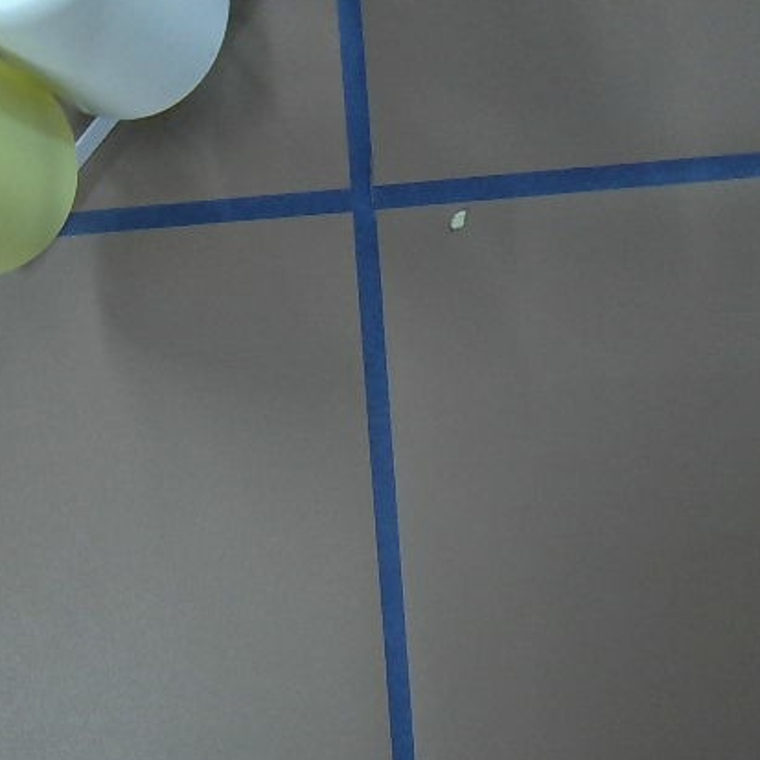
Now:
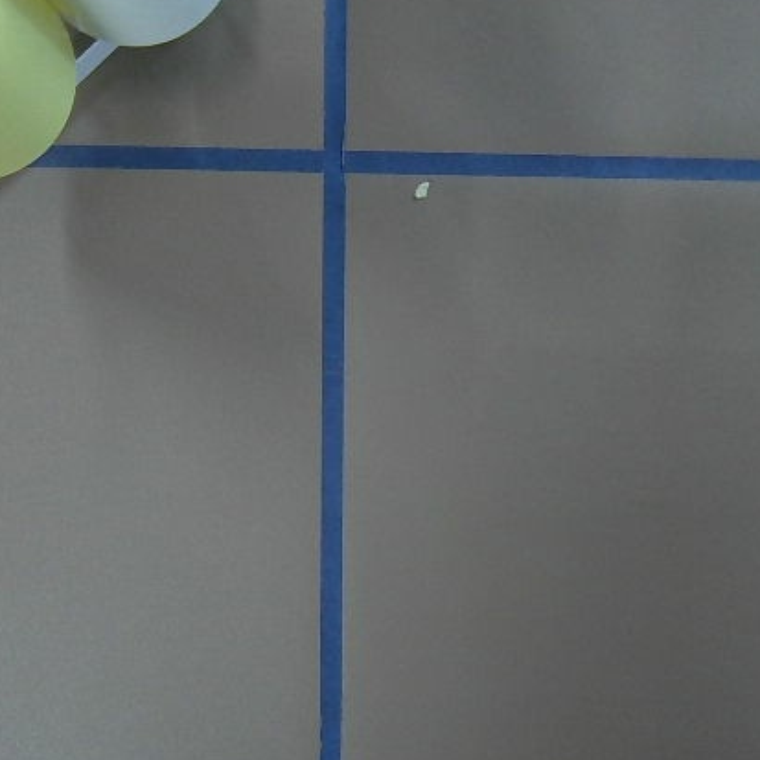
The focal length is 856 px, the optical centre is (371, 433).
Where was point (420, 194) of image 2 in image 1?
[457, 224]
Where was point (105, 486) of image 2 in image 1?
[159, 553]
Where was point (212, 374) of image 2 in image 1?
[256, 432]
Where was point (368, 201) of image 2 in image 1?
[402, 237]
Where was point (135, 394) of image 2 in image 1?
[180, 458]
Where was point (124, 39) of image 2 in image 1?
[123, 113]
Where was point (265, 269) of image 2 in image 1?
[301, 319]
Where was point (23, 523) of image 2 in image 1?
[82, 594]
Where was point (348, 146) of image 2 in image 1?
[376, 181]
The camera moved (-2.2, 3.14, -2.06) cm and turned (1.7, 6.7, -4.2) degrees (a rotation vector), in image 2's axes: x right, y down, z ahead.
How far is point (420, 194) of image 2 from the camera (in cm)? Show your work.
In image 1: (457, 224)
Lens distortion: small
Without the rotation = (457, 224) rotated by (-1.7, -6.7, 4.2) degrees = (370, 255)
Disparity in y = 255 - 194 = 61 px
Pixels from centre = 255 - 433 = -178 px
Depth = (focal length * move down - pixels from centre * move ahead) / disparity = (856 * 3.14 - (-178) * (-2.06)) / 61 = (2687.84 - 366.68) / 61 = 2321.16 / 61 = 38.1 cm
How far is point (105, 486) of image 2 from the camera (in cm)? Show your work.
In image 1: (159, 553)
Lens distortion: small
Without the rotation = (159, 553) rotated by (-1.7, -6.7, 4.2) degrees = (38, 564)
Disparity in y = 564 - 486 = 78 px
Pixels from centre = 564 - 433 = 131 px
Depth = (focal length * move down - pixels from centre * move ahead) / disparity = (856 * 3.14 - 131 * (-2.06)) / 78 = (2687.84 - (-269.86)) / 78 = 2957.7 / 78 = 37.9 cm
